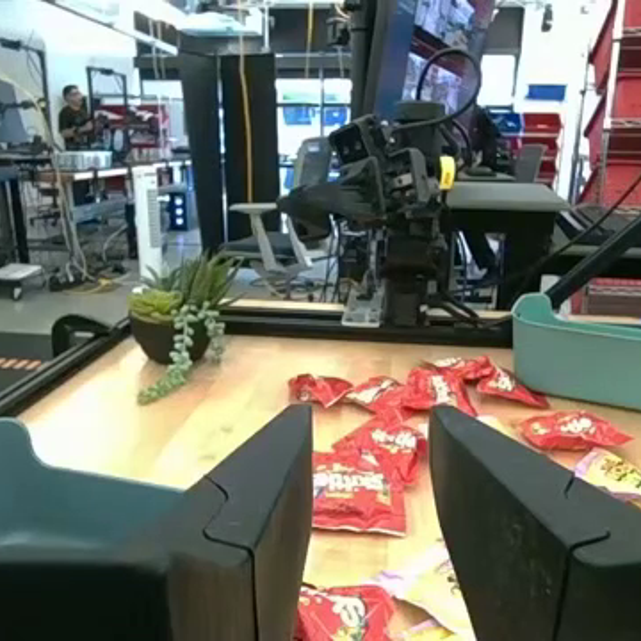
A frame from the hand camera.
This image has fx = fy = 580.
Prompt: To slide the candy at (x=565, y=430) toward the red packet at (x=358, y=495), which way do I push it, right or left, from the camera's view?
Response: left

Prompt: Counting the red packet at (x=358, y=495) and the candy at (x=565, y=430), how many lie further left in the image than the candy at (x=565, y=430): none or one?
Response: one

